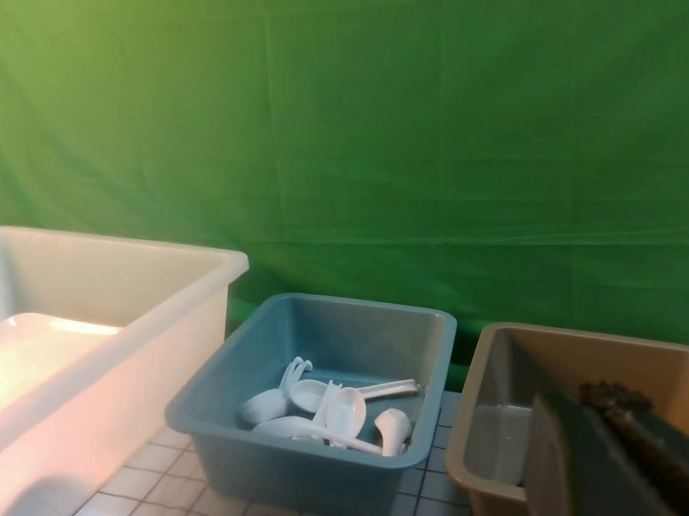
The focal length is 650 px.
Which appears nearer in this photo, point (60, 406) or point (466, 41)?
point (60, 406)

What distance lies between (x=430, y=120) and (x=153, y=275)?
1.277ft

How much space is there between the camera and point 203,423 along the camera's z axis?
55.5cm

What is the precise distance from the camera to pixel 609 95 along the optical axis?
65.3 centimetres

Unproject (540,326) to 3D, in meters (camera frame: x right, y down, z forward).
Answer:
(0.218, 0.077, 0.728)

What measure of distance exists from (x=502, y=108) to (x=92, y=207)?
56.6 cm

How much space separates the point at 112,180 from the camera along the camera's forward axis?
883 mm

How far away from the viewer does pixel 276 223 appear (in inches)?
32.37

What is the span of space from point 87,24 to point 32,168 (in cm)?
22.6

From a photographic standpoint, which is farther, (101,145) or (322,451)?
(101,145)

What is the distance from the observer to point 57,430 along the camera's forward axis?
526 millimetres

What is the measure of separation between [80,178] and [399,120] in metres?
0.458

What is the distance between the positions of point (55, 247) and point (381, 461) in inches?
22.33

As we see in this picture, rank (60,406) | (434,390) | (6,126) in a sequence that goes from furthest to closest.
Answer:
(6,126), (434,390), (60,406)

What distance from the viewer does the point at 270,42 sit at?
75.0 cm

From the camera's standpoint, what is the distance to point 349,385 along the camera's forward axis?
79.4 centimetres

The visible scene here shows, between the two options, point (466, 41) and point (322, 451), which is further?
point (466, 41)

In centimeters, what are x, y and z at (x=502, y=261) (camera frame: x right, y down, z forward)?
(17.9, 0.5, 74.3)

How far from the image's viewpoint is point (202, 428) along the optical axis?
0.549 meters

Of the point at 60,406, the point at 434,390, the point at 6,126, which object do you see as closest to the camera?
the point at 60,406

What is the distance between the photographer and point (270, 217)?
822mm

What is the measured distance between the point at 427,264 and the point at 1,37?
25.08 inches

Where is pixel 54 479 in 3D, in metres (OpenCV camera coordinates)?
(-0.240, 0.184, 0.537)
